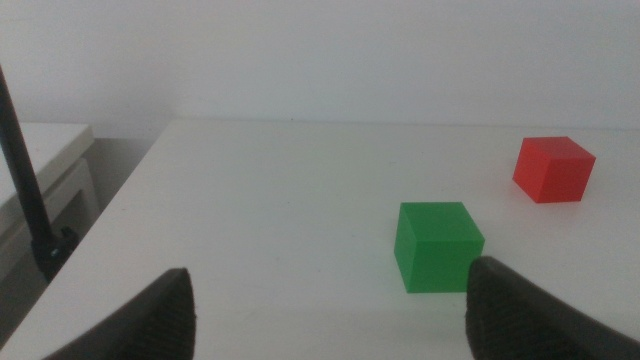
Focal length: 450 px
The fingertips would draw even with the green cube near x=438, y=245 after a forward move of 19.1 cm.
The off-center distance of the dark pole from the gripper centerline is 27.5 cm to the left.
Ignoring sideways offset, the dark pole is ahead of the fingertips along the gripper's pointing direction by 29.2 cm.
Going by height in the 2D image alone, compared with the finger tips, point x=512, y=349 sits lower.
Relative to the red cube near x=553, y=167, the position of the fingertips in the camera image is lower.
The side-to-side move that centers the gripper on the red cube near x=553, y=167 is 23.3 cm to the right.
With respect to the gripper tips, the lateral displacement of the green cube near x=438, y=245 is 8.3 cm to the right.
